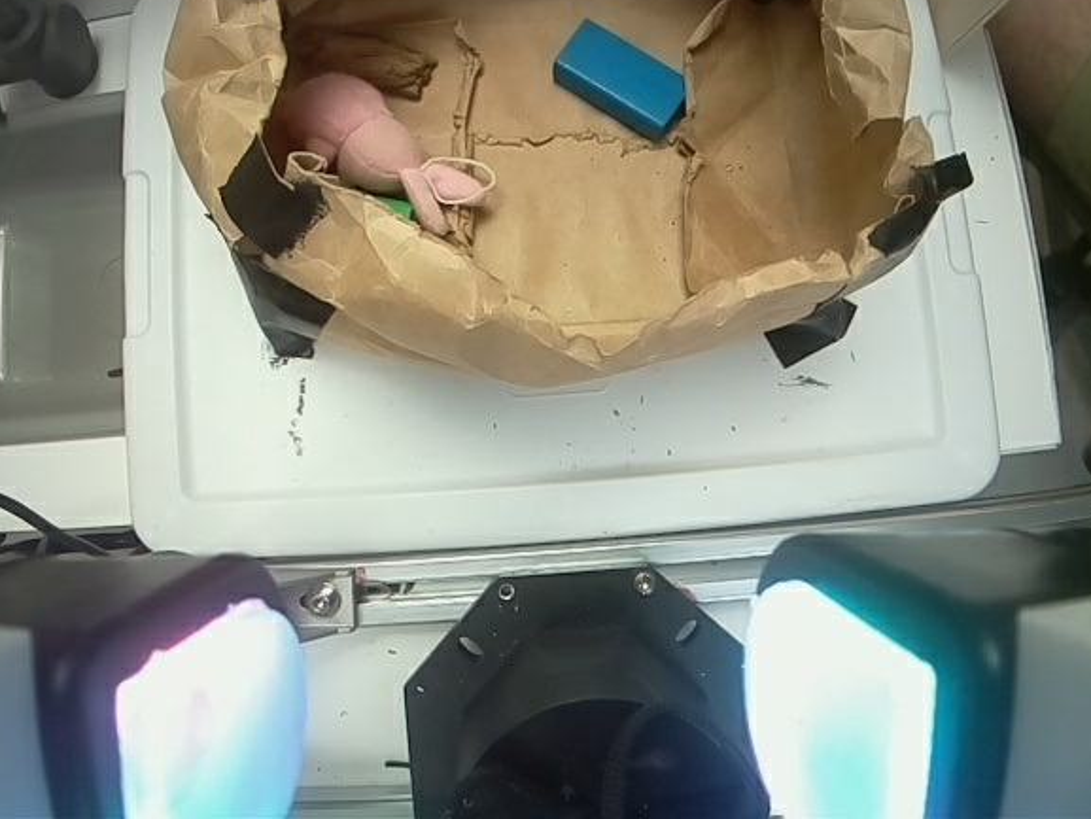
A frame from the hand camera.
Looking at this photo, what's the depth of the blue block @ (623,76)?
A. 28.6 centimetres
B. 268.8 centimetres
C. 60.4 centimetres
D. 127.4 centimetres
A
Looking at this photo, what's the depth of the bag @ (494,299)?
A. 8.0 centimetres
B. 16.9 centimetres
B
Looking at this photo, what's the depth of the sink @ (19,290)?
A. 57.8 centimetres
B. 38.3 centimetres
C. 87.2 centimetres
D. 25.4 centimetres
B
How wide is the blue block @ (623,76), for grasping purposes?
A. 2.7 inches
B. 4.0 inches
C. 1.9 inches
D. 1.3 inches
D
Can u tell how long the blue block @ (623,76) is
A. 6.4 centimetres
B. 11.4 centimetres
A
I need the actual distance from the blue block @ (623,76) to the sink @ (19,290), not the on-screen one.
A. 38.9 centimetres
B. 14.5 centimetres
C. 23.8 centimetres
A
